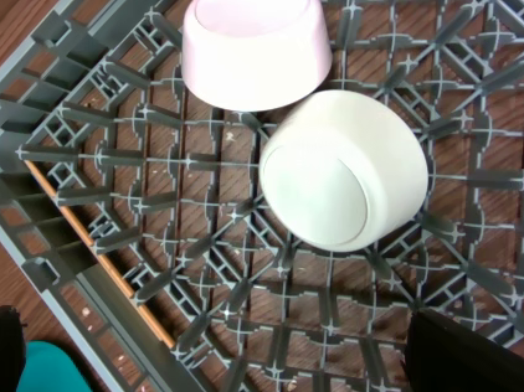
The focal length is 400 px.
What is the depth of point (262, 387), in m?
0.385
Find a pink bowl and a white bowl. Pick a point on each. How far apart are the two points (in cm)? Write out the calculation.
Pink bowl: at (257, 45), depth ~ 26.4 cm
White bowl: at (343, 164), depth ~ 24.8 cm
Difference in the image plane ~ 9.4 cm
Depth difference = 26.4 - 24.8 = 1.6 cm
Total distance = sqrt(difference in the image plane**2 + depth difference**2) = sqrt(9.4**2 + 1.6**2) = 9.5 cm
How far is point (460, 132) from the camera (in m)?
0.340
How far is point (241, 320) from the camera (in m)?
0.386
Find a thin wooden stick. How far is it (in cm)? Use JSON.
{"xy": [152, 321], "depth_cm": 38.5}
